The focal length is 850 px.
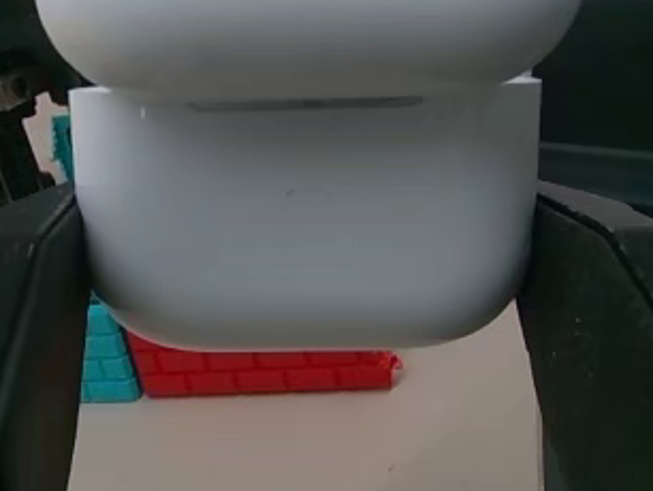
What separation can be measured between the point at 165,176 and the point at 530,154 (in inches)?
1.48

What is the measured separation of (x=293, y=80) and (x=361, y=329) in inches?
1.17

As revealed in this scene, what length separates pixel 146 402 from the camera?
24.4 centimetres

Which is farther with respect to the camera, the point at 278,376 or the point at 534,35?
the point at 278,376

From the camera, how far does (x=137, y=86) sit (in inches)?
2.95

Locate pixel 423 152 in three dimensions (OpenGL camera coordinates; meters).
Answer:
(0.010, 0.009, -0.085)

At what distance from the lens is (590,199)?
0.091 metres

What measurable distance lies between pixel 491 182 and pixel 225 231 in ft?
0.090

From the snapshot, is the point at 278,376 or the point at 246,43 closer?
the point at 246,43

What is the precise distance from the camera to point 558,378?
3.54 inches

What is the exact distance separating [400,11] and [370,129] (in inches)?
0.65

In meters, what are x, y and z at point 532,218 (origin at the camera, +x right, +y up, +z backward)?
(0.022, 0.003, -0.093)

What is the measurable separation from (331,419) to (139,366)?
5.6 centimetres

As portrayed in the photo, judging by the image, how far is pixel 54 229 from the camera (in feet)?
0.270

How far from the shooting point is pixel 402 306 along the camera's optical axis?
0.294 feet

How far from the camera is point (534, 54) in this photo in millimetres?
76

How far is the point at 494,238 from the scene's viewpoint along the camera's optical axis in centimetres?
8.9

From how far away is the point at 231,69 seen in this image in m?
0.073

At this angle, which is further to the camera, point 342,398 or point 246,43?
point 342,398

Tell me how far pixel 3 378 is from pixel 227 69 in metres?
0.032

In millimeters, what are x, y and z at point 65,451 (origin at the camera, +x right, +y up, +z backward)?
(-26, -21, -83)
